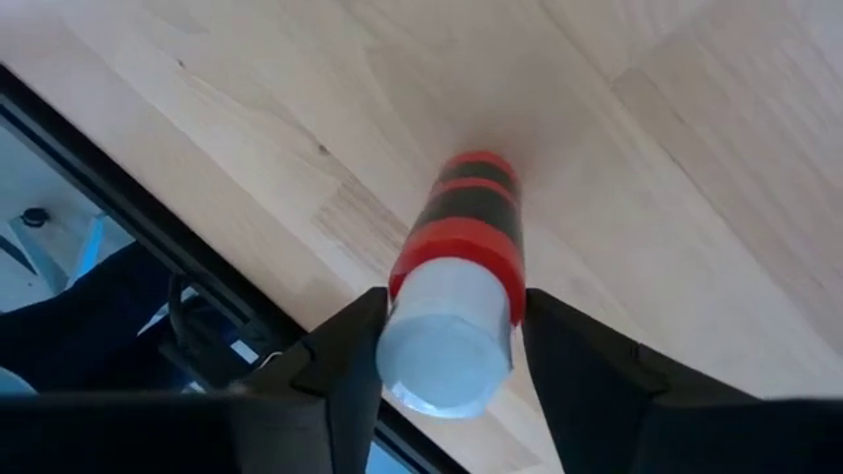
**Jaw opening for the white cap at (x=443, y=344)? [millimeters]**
about 26 mm

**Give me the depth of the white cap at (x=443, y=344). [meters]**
about 0.085 m

